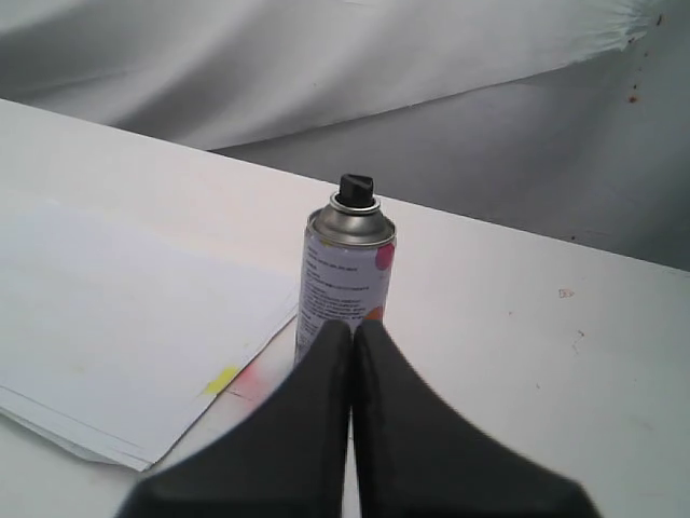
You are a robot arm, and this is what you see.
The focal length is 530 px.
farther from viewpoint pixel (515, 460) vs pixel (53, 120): pixel (53, 120)
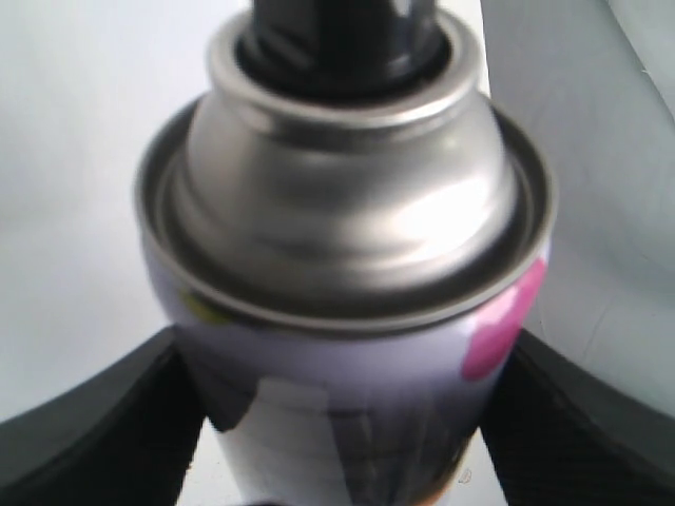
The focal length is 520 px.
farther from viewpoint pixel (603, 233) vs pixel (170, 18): pixel (603, 233)
